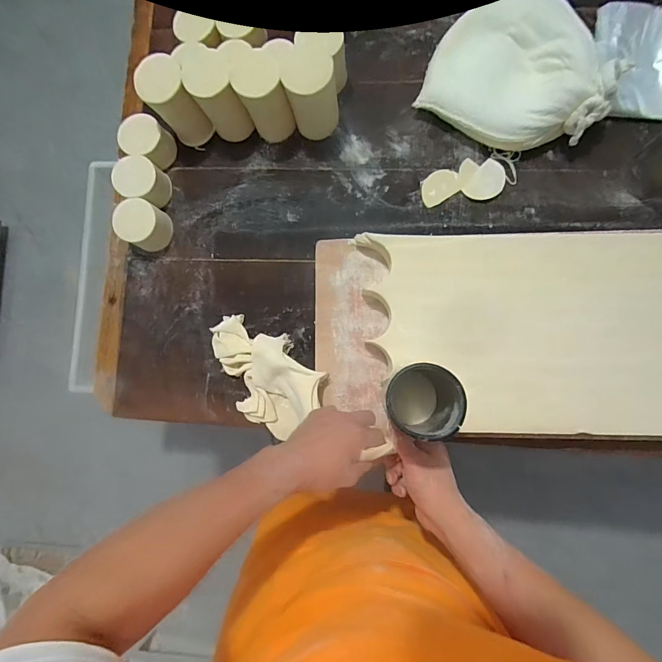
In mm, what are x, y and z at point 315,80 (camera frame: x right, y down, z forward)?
(-21, -350, 552)

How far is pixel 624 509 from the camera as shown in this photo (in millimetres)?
1285

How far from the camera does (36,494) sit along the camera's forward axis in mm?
1552

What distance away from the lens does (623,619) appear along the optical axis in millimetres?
1259

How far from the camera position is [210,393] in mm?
644

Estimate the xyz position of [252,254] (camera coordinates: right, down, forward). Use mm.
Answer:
(-130, -128, 657)

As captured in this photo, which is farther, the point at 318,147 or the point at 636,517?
the point at 636,517

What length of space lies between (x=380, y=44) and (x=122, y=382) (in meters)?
0.72

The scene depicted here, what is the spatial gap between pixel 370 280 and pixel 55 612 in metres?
0.51

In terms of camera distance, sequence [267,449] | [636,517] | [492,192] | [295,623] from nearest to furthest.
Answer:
[295,623]
[267,449]
[492,192]
[636,517]

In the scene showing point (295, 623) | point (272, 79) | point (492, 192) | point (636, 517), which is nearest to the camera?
point (295, 623)

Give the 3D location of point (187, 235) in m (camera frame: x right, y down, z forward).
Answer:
(-0.244, -0.163, 0.672)

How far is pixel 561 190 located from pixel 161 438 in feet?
4.68

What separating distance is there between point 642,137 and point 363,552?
2.415 feet

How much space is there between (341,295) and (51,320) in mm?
1602

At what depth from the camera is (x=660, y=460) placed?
125.2cm

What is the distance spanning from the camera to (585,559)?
1.31 meters

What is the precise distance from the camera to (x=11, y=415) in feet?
5.29

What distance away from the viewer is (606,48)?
24.38 inches

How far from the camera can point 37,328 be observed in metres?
1.65

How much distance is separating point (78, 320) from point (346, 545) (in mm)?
742

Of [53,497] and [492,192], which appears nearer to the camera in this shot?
[492,192]

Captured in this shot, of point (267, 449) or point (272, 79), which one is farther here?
point (272, 79)
